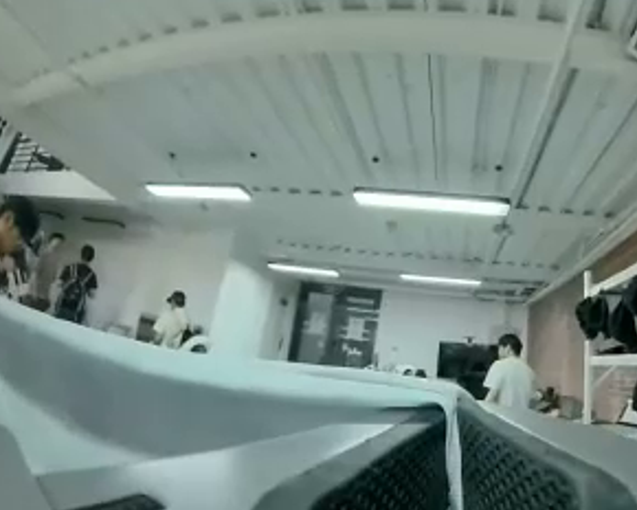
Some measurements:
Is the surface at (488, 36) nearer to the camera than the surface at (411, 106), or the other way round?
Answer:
the surface at (488, 36)
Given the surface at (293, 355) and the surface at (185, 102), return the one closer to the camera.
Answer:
the surface at (185, 102)
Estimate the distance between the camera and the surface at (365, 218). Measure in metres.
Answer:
about 4.05 m
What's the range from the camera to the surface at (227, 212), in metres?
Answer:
about 4.94 m
